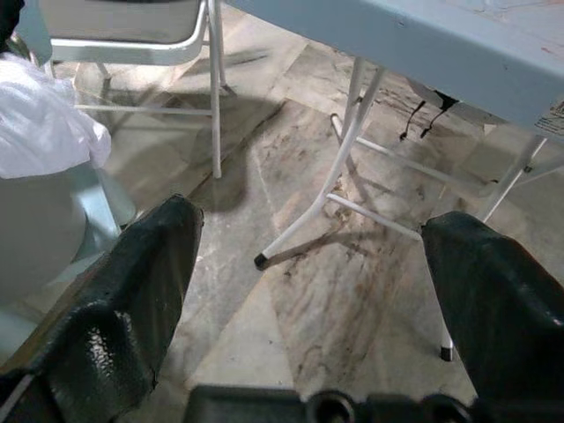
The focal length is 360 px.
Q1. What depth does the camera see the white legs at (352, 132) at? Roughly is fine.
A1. Around 30 inches.

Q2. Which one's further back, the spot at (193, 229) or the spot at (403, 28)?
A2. The spot at (403, 28).

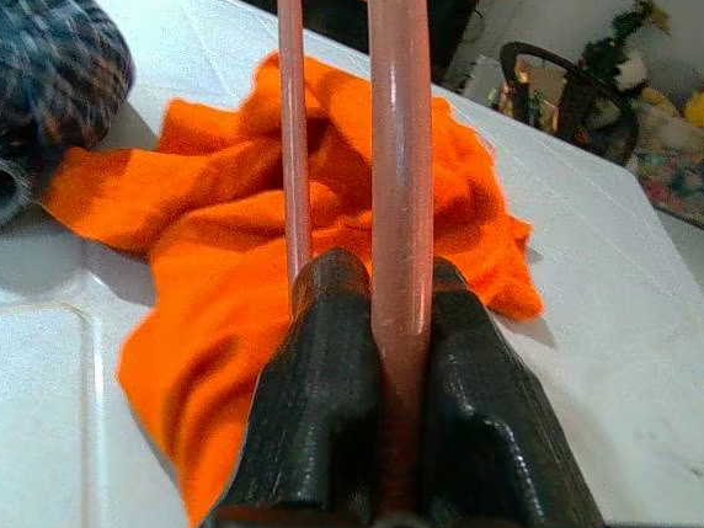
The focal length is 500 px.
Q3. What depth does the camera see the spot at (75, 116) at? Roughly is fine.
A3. Around 9 inches.

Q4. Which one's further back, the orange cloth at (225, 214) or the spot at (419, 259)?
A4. The orange cloth at (225, 214).

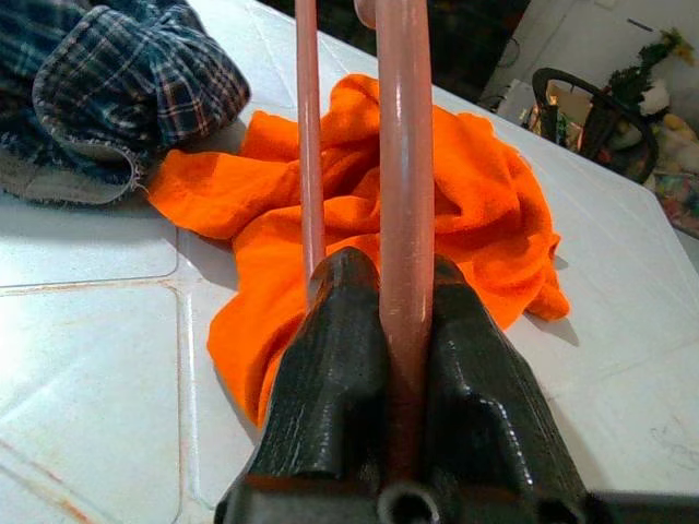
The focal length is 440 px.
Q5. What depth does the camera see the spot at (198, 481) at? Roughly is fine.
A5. Around 6 inches.

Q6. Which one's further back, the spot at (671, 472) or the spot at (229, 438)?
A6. The spot at (671, 472).

